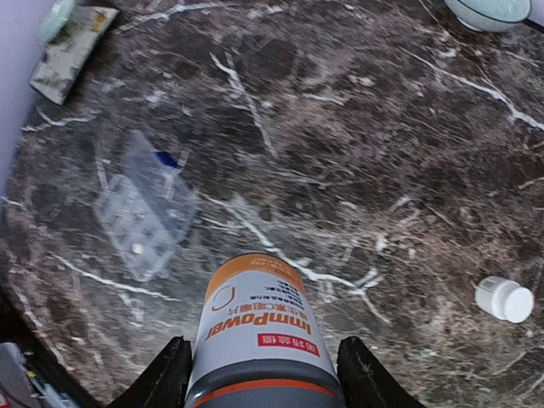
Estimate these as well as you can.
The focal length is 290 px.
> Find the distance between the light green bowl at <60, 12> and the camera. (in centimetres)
around 39.8 cm
